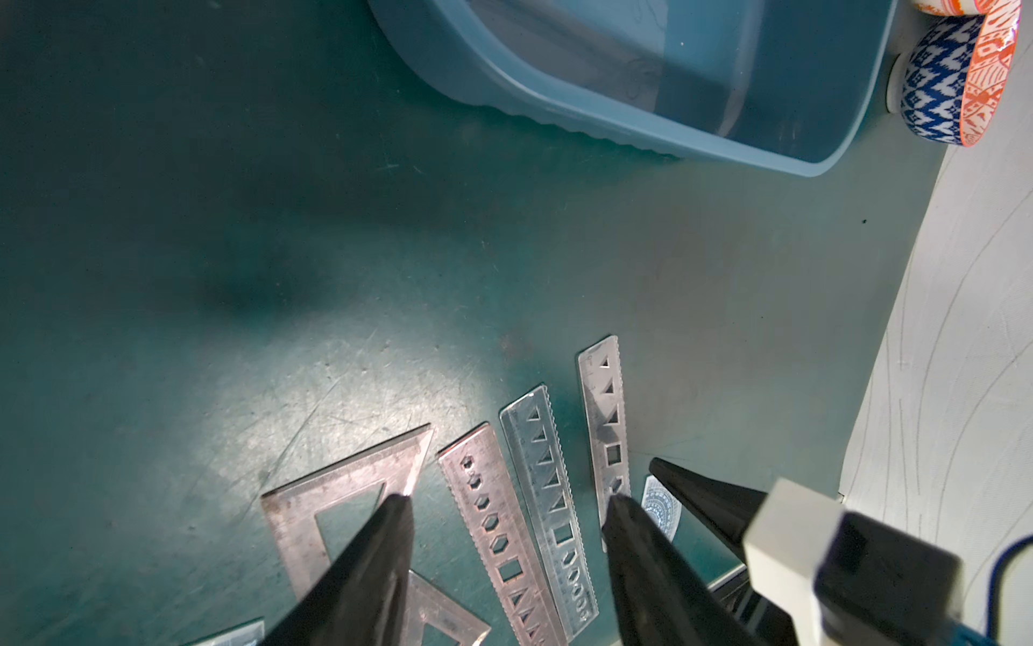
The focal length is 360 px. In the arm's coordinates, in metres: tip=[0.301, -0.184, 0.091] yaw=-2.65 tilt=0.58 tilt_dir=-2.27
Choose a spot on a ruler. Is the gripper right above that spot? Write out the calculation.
Ruler: at (529, 425)
Where the gripper would land: (417, 390)
Error right in the picture ≈ 0.060 m
Error up in the picture ≈ -0.036 m
Picture right, in the arm's axes = (cos(yaw), sin(yaw)) = (cos(-2.65), sin(-2.65)) = (-0.882, -0.472)
Picture up, in the arm's axes = (-sin(yaw), cos(yaw)) = (0.472, -0.882)
Move = error right × picture right + error up × picture up = 0.060 × (-0.882, -0.472) + (-0.036) × (0.472, -0.882) = (-0.070, 0.003) m
Target = tip + move = (0.301, -0.184) + (-0.070, 0.003) = (0.231, -0.181) m
Distance to move = √((-0.070)² + 0.003²) = 0.070 m
Lined up (within 0.02 m)? 0.070 ≥ 0.02, so no
